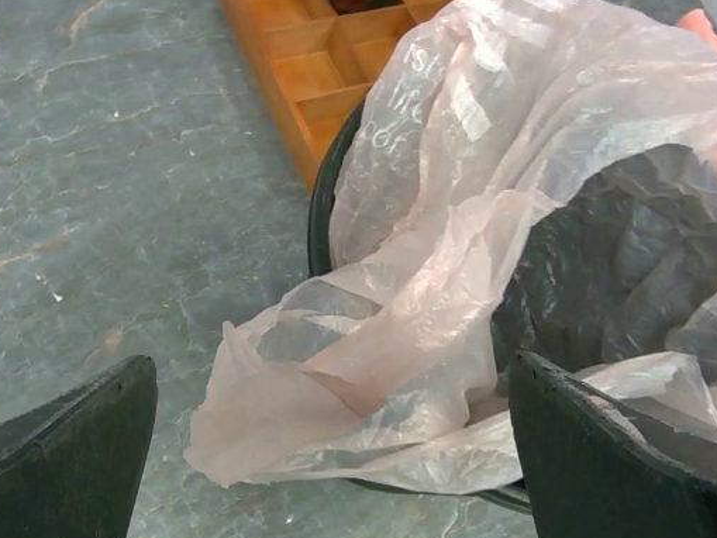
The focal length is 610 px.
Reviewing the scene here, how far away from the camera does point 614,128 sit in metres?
0.233

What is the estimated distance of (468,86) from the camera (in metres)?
0.262

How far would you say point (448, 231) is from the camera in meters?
0.228

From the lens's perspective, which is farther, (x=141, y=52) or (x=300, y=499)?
(x=141, y=52)

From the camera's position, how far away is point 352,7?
2.028 ft

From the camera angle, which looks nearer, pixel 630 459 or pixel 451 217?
pixel 630 459

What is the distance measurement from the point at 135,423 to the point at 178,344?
0.376 metres

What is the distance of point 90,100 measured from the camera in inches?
22.09

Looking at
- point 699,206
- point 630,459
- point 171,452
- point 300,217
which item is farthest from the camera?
point 300,217

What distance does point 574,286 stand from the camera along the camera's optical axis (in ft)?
1.309

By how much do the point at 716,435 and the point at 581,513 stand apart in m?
0.197

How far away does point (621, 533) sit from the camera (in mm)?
89

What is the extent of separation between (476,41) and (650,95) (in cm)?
7.2

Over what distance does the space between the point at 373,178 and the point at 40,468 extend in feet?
0.685

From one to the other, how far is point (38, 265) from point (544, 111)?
0.416 m

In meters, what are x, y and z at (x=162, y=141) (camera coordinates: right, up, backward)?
(-0.182, 0.118, -0.563)

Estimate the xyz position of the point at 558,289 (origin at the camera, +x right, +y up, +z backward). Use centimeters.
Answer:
(13.2, -1.4, -40.9)

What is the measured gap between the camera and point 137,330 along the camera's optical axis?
0.488 m

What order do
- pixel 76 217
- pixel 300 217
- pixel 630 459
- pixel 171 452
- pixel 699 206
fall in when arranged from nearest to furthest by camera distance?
pixel 630 459
pixel 699 206
pixel 171 452
pixel 76 217
pixel 300 217

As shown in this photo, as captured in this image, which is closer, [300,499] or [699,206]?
[699,206]

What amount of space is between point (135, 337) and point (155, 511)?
137 mm

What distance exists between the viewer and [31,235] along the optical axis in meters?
0.497

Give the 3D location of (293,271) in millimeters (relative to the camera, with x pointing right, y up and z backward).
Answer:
(-58, -2, -544)
